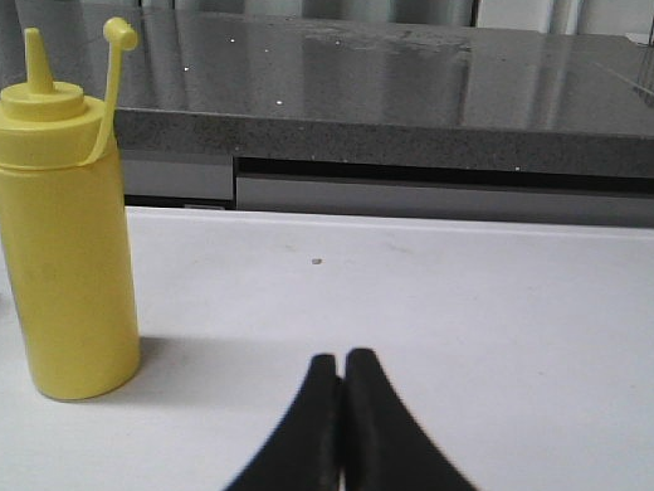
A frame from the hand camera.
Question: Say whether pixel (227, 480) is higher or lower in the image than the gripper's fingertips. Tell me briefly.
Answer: In the image, pixel (227, 480) appears lower than the gripper's fingertips.

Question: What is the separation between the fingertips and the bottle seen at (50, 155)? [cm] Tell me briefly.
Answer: Estimated at 23.8 cm.

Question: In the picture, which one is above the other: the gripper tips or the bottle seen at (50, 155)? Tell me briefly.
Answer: In the picture, the bottle seen at (50, 155) is above the gripper tips.

